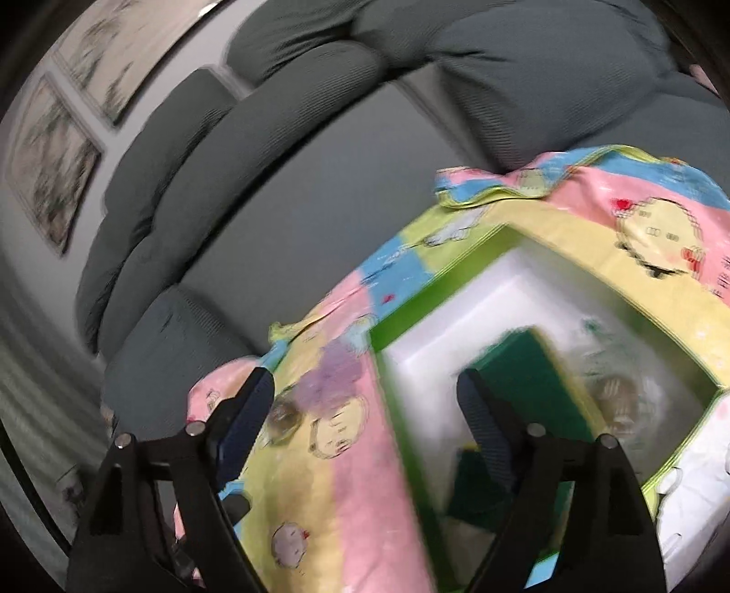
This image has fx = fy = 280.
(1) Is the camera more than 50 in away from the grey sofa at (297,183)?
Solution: No
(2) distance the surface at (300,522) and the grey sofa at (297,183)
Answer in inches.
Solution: Roughly 25 in
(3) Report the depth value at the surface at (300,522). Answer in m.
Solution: Roughly 0.27 m
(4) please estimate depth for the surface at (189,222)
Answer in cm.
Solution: Roughly 58 cm
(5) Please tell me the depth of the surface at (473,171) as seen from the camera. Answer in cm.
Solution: Roughly 53 cm
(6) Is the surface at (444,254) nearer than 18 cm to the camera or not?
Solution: No
